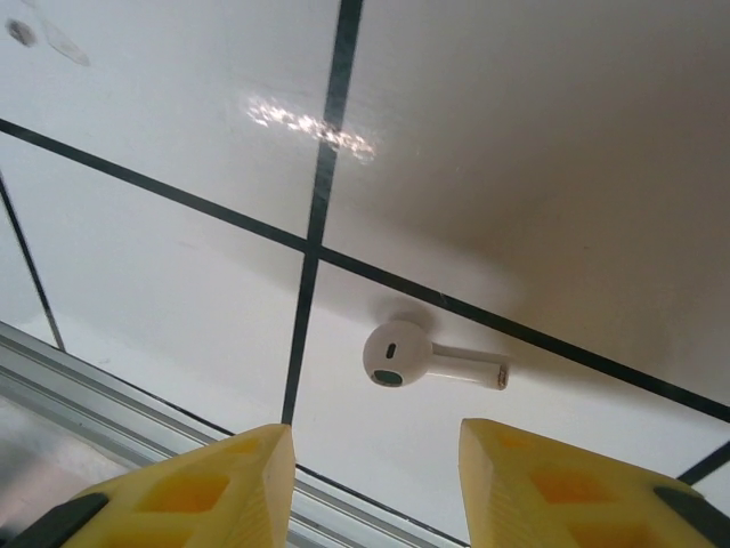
The distance from the camera to the metal rail at (x=69, y=395) is 20.6 centimeters.
The surface at (x=309, y=469) and the metal rail at (x=69, y=395) are 12.4 centimeters apart.
The depth of the surface at (x=309, y=469) is 16.7 centimeters.
The actual distance between the surface at (x=238, y=477) and the surface at (x=421, y=497) is close to 10.0 centimeters.
Ranking the surface at (x=421, y=497) and the surface at (x=155, y=235) by depth, the farther comes out as the surface at (x=421, y=497).
